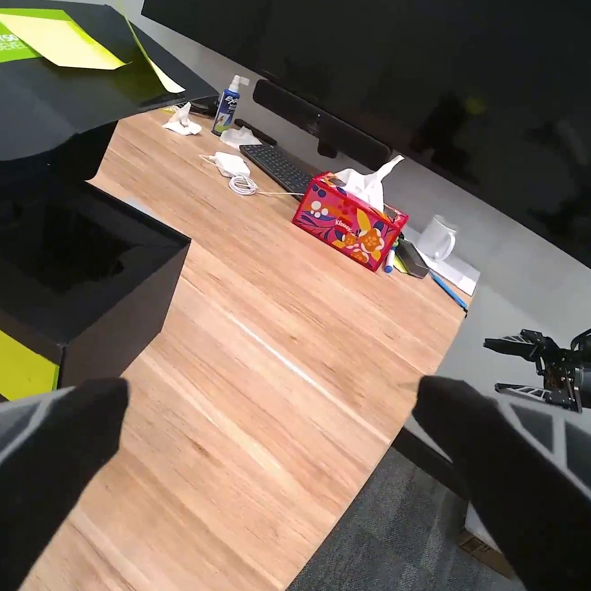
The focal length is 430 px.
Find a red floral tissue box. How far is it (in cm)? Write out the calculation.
Location: (330, 214)
Edges: (304, 195), (393, 244)
Size in the image = √((393 − 304)² + (244 − 195)²) = 102 px
Physical size ≈ 22.7 cm
Depth = focal length × physical size / size in the image = 430 × 22.7 / 102 = 95.7 cm
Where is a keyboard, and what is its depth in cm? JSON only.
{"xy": [270, 158], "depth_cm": 130.1}
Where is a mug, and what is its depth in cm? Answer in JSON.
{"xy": [438, 241], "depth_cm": 115.0}
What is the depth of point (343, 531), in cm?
125.6
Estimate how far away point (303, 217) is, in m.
1.007
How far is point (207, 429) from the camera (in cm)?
49.1
